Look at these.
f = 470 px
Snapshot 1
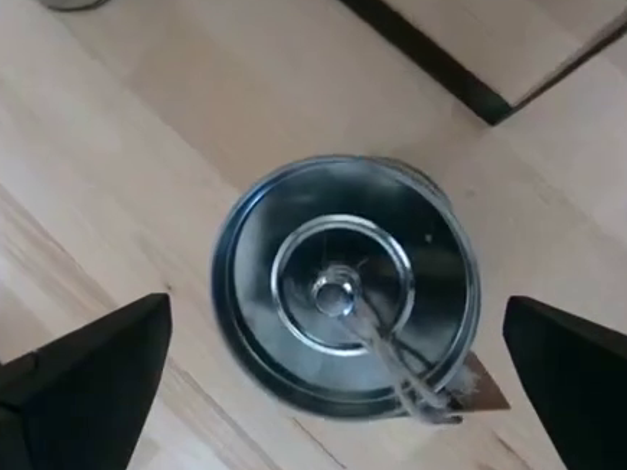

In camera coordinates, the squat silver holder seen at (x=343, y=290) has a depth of 13.0 centimetres.
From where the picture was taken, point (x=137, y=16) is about 22.3 centimetres away.
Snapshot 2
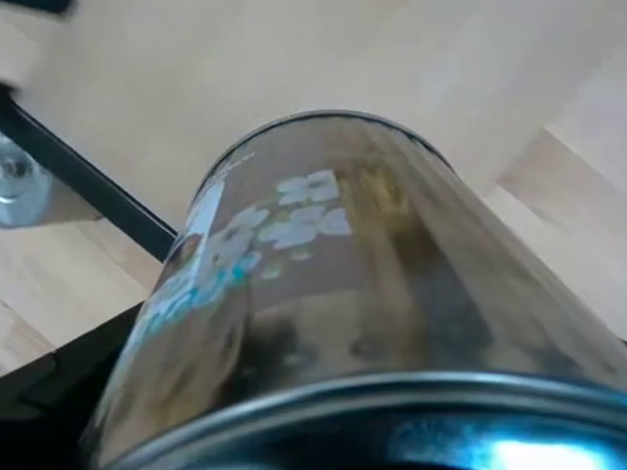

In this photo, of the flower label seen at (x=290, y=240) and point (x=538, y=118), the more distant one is point (x=538, y=118).
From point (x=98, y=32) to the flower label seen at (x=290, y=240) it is 18.3 centimetres.
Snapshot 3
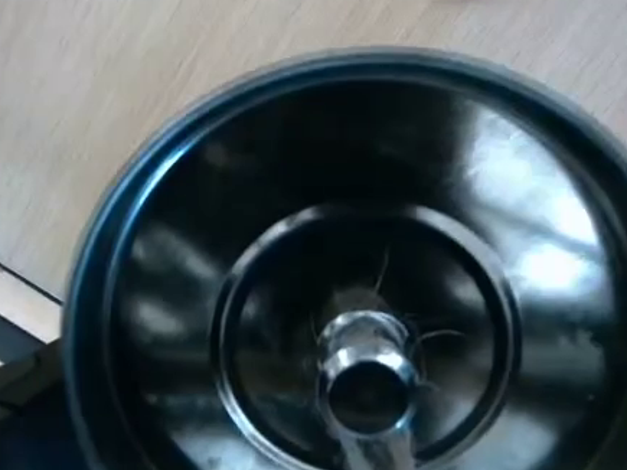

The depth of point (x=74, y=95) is 13.3 centimetres.
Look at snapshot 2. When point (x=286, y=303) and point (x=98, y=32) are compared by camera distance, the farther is point (x=98, y=32).
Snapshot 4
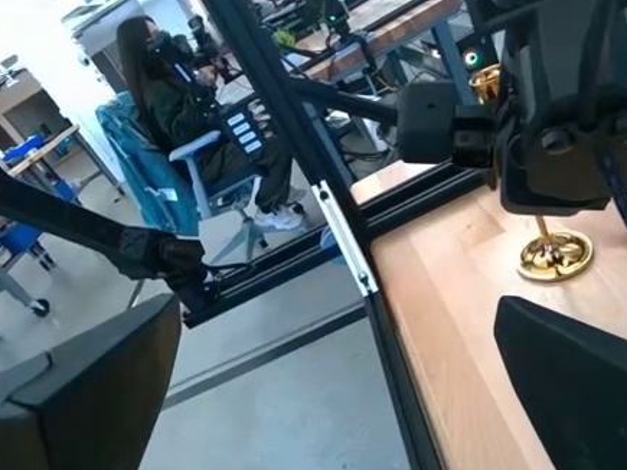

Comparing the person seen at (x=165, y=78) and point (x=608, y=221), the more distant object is the person seen at (x=165, y=78).
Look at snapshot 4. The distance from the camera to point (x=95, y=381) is 6.9 centimetres.
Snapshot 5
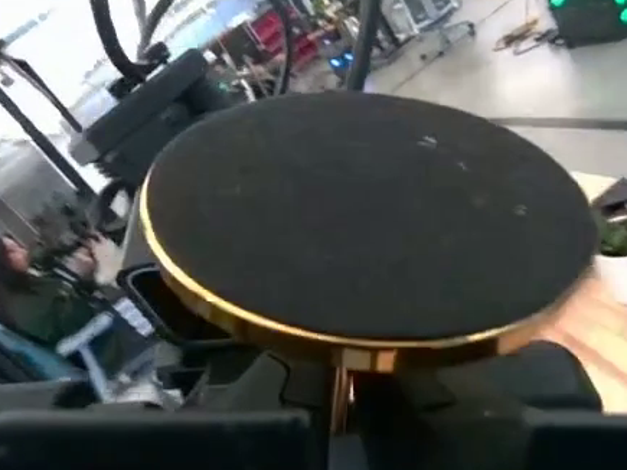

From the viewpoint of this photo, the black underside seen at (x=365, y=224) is 7.2 centimetres away.
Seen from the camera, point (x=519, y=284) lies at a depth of 6.5 centimetres.
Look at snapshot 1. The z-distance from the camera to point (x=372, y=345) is 12.7 centimetres.
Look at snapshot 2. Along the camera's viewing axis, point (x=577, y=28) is 18.4 centimetres out.
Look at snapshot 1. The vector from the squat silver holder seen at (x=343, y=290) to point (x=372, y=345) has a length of 1.7 centimetres.
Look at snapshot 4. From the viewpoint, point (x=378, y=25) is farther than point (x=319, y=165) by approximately 114.2 centimetres.
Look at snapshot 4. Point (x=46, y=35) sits 466.1 centimetres from the camera.
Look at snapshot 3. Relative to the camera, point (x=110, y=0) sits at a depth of 12.8 centimetres.
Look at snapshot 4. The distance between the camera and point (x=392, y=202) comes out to 66.0 centimetres.
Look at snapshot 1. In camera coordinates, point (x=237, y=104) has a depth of 21.8 centimetres.
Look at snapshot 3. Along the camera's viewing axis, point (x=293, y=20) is 12.8 centimetres out.
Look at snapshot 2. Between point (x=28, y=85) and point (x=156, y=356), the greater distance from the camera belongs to point (x=28, y=85).
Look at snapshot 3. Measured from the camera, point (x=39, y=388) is 6.2 centimetres away.
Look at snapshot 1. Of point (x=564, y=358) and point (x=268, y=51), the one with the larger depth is point (x=268, y=51).
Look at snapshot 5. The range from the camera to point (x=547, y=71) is 332.2 centimetres.
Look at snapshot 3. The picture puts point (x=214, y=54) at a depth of 13.0 centimetres.
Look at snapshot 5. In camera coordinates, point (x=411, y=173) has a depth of 8.2 centimetres.
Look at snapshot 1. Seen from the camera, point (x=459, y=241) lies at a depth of 12.1 centimetres.
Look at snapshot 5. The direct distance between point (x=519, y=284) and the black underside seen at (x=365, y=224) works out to 2.3 centimetres.
